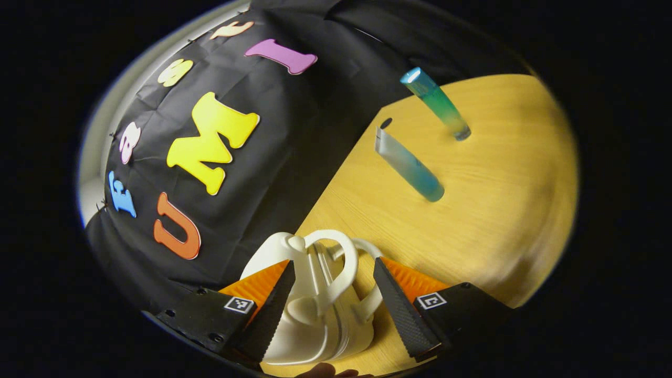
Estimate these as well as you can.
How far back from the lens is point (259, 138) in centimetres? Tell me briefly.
Depth: 46.2 cm.

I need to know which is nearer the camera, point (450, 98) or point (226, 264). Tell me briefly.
That's point (450, 98).

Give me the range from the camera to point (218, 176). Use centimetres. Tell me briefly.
Maybe 45.3 cm.

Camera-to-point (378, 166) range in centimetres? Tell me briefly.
38.7 cm, roughly.

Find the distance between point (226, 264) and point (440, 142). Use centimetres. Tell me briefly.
Close to 82.5 cm.

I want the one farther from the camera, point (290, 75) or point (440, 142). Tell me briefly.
Point (290, 75) is farther.

